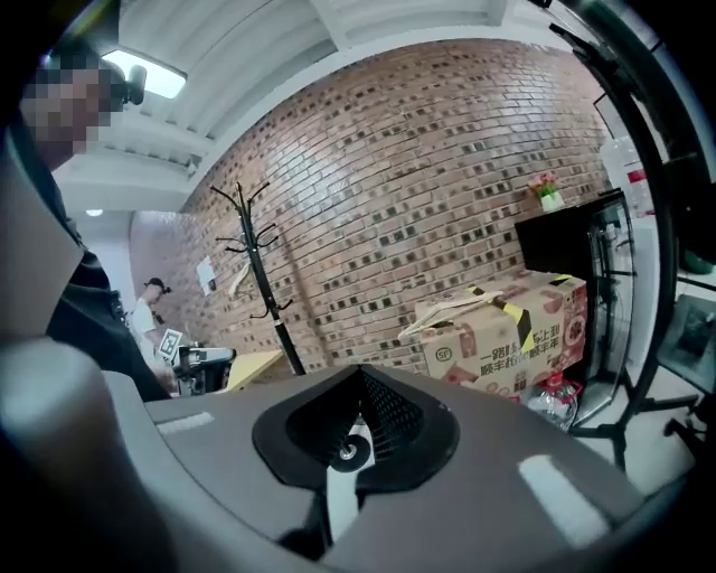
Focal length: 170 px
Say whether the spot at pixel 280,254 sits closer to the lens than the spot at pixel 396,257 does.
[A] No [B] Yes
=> A
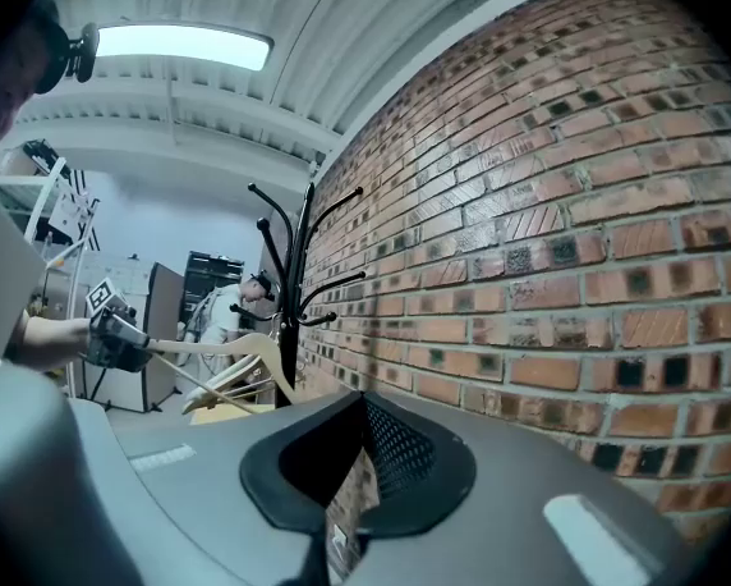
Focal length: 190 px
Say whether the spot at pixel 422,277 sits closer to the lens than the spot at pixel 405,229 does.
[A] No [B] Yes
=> B
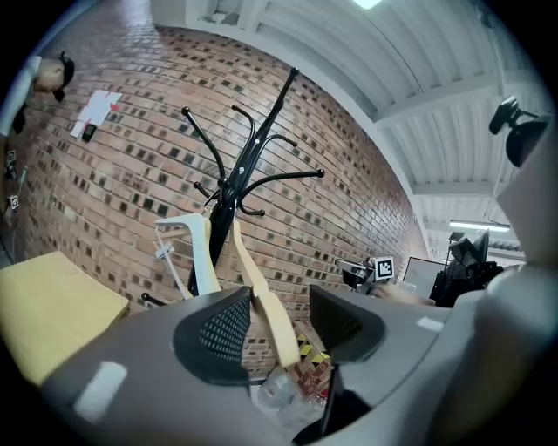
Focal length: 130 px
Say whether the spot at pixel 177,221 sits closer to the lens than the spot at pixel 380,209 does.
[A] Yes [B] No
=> A
